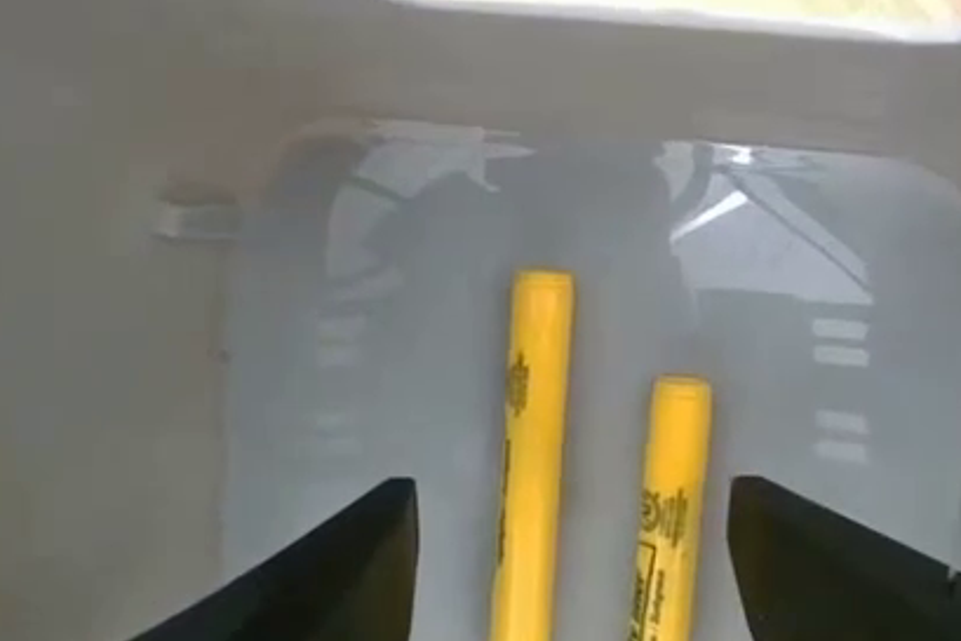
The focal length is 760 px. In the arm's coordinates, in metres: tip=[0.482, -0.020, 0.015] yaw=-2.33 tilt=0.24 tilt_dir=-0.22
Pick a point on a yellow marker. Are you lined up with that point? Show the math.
Yellow marker: at (680, 393)
Where the gripper would land: (586, 488)
Error right in the image ≈ 0.014 m
Error up in the image ≈ 0.016 m
Image right, in the arm's axes = (cos(yaw), sin(yaw)) = (cos(-2.33), sin(-2.33)) = (-0.688, -0.725)
Image up, in the arm's axes = (-sin(yaw), cos(yaw)) = (0.725, -0.688)
Move = error right · image right + error up · image up = 0.014 · (-0.688, -0.725) + 0.016 · (0.725, -0.688) = (0.002, -0.021) m
Target = tip + move = (0.482, -0.020) + (0.002, -0.021) = (0.484, -0.041) m
Distance to move = √(0.002² + (-0.021)²) = 0.021 m
Lined up (within 0.02 m)? 0.021 ≥ 0.02, so no
